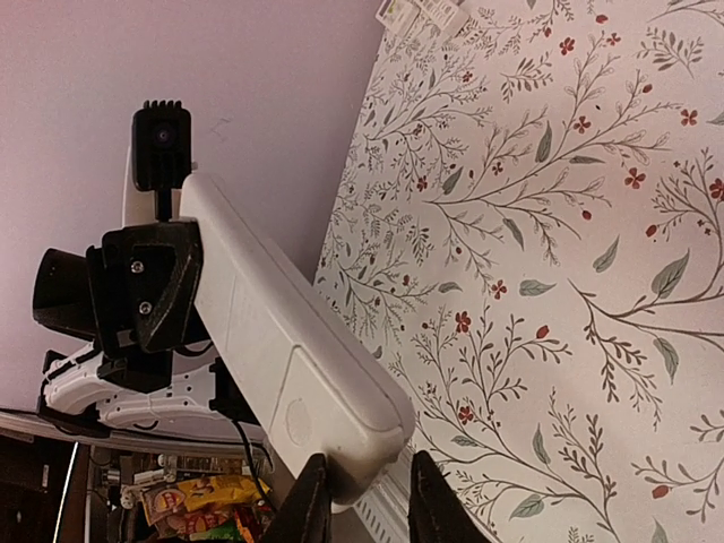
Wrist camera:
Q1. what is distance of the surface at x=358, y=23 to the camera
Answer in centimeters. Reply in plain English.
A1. 60.4 centimeters or so.

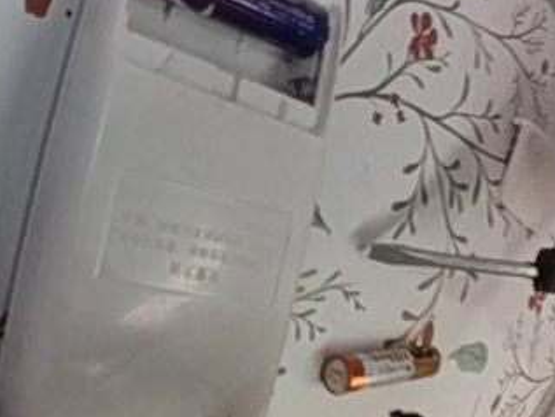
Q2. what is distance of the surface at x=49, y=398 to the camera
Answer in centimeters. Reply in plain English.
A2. 8.5 centimeters or so.

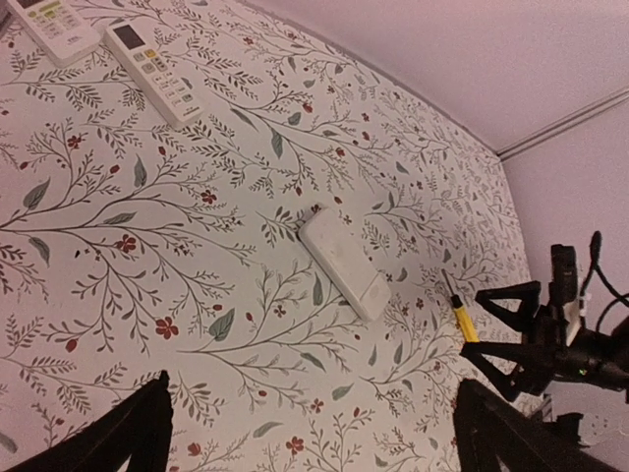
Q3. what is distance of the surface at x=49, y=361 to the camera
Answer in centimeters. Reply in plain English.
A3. 18.2 centimeters or so.

